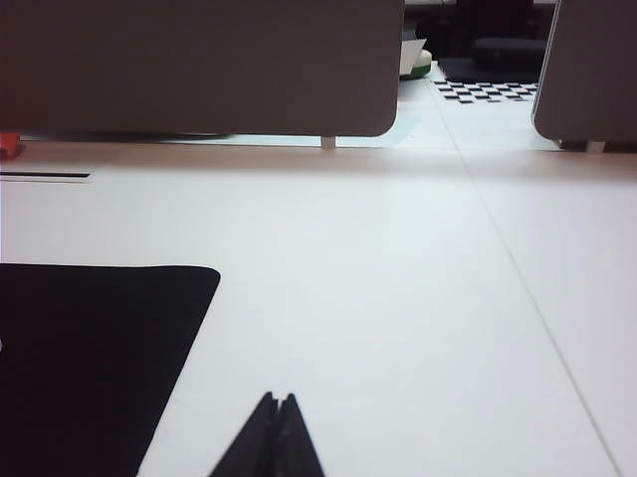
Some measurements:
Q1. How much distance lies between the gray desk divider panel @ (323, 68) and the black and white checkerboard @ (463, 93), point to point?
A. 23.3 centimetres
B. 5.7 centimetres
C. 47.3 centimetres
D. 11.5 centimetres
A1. C. 47.3 centimetres

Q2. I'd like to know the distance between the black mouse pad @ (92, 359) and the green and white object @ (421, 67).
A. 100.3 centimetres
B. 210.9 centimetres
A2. A. 100.3 centimetres

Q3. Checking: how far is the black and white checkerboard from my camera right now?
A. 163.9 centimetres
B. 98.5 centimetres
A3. B. 98.5 centimetres

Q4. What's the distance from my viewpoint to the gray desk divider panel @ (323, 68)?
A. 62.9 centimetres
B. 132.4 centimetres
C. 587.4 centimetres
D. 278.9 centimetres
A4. A. 62.9 centimetres

